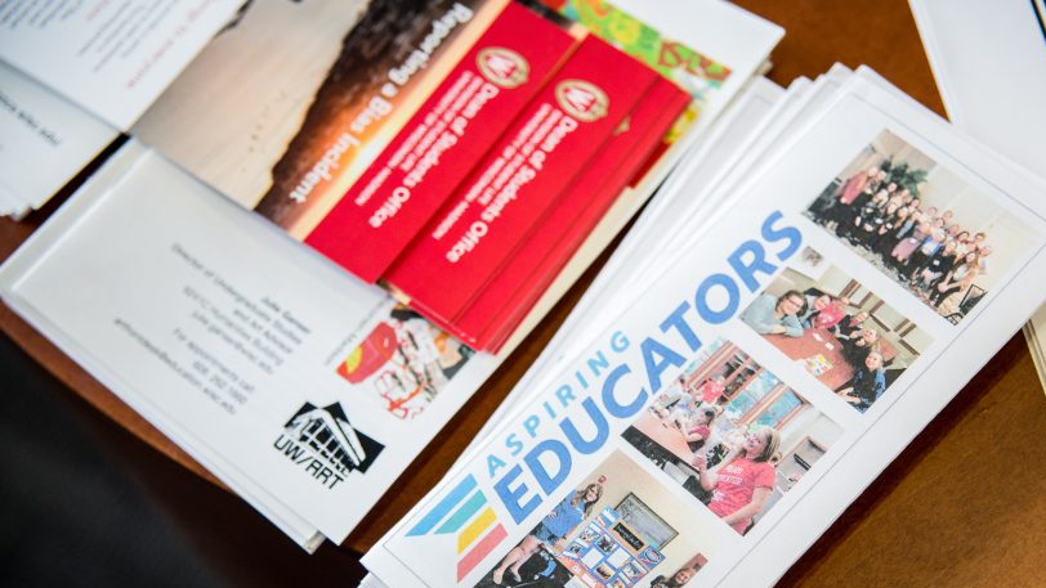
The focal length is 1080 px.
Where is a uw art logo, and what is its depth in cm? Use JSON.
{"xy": [326, 444], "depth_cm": 33.5}
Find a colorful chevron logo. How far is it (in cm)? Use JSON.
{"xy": [464, 524], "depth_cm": 31.1}
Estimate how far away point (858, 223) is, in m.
0.325
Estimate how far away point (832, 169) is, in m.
0.330
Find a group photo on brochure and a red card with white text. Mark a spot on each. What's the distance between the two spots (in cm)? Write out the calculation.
Group photo on brochure: pixel (921, 227), depth ≈ 32.2 cm
Red card with white text: pixel (519, 182), depth ≈ 34.6 cm
Difference across the image ≈ 12.2 cm
Depth difference = 34.6 − 32.2 = 2.4 cm
Total distance = √(difference across the image² + depth difference²) = √(12.2² + 2.4²) = 12.4 cm
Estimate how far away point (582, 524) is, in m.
0.311
